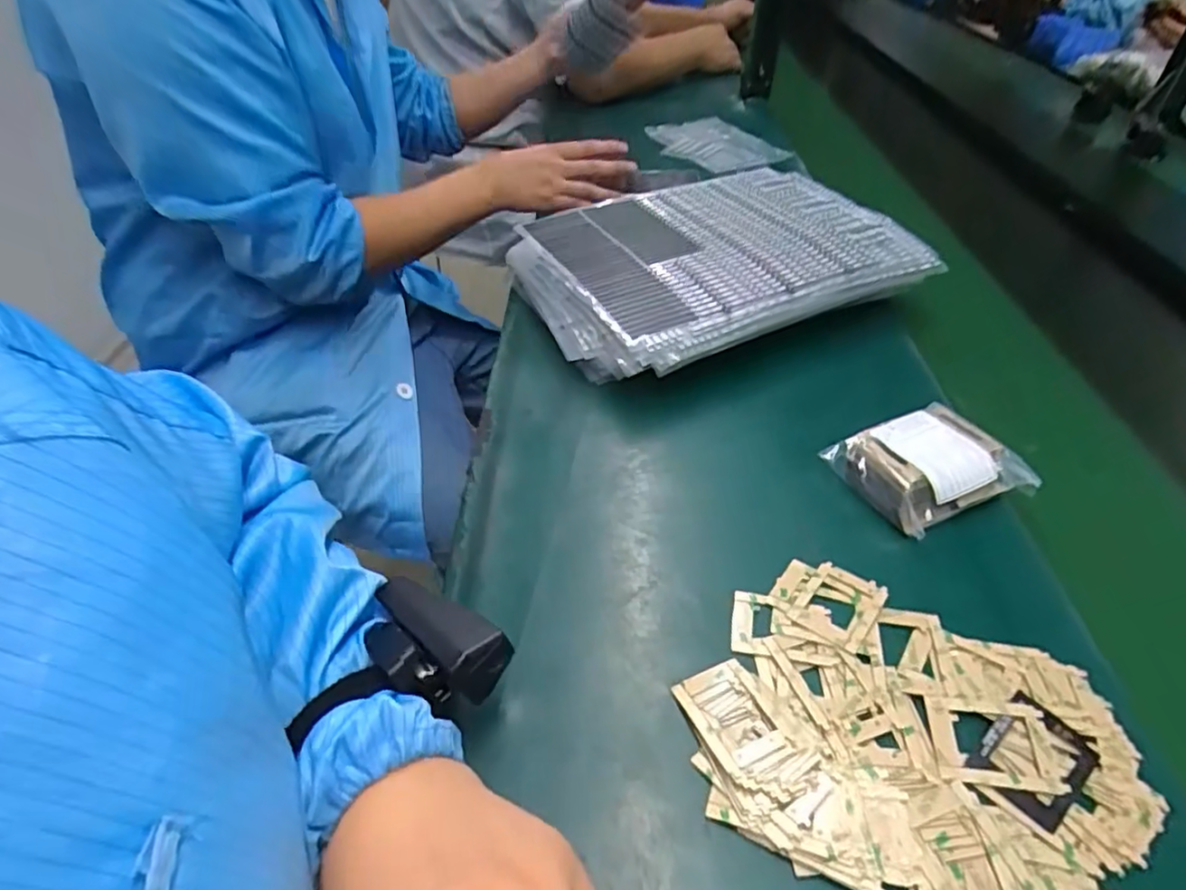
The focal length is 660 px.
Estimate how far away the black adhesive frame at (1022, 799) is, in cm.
30.2
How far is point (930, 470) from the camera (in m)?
0.417
